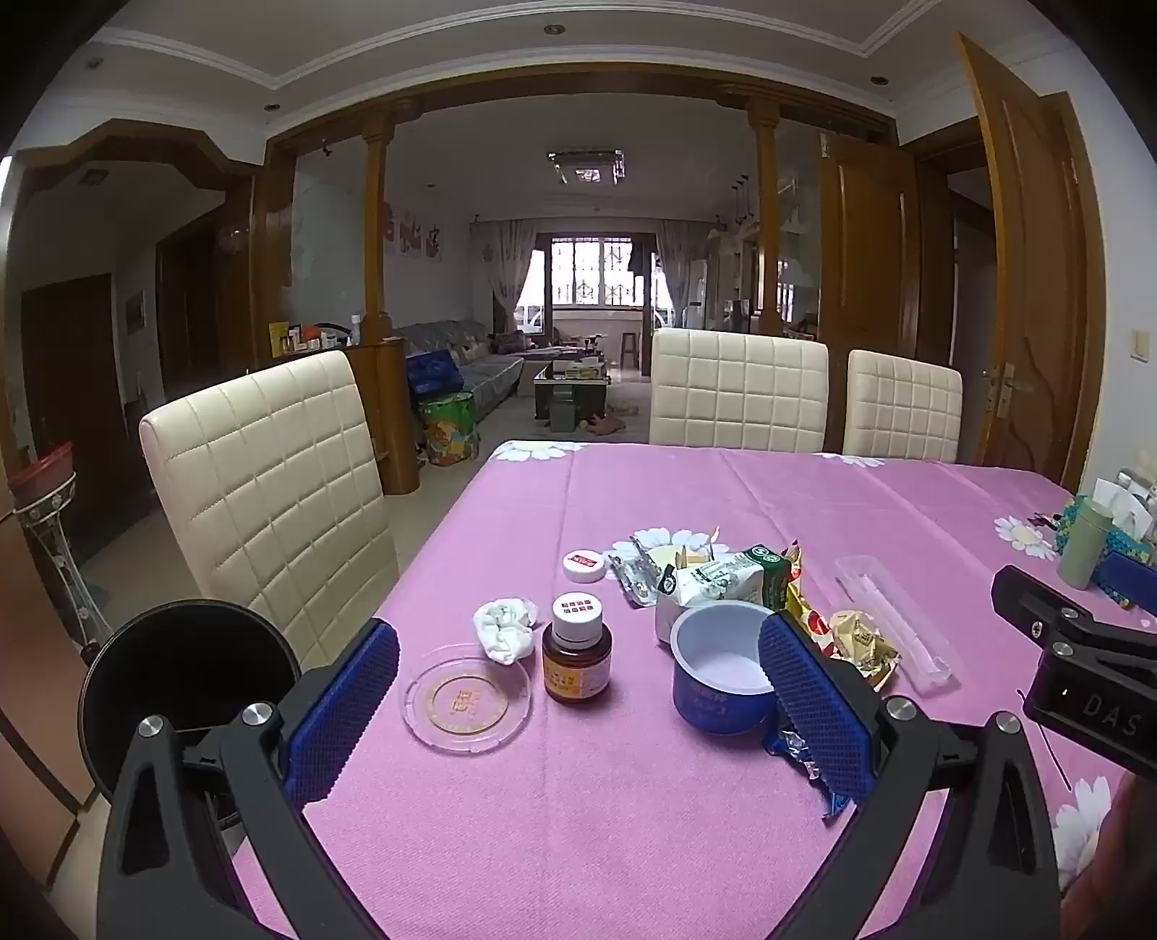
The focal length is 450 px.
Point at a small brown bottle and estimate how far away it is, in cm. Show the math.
Pixel: (576, 641)
Edges: (541, 647), (611, 647)
Size in pixels = 611 - 541 = 70 px
Real size: about 4.2 cm
Distance = focal length * real size / size in pixels = 450 * 4.2 / 70 = 27.0 cm
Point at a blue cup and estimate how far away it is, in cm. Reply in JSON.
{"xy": [721, 690], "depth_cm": 21.9}
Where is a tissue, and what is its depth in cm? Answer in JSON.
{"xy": [504, 625], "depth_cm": 30.4}
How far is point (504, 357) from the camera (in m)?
5.04
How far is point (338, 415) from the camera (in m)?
0.60
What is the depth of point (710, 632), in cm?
28.4
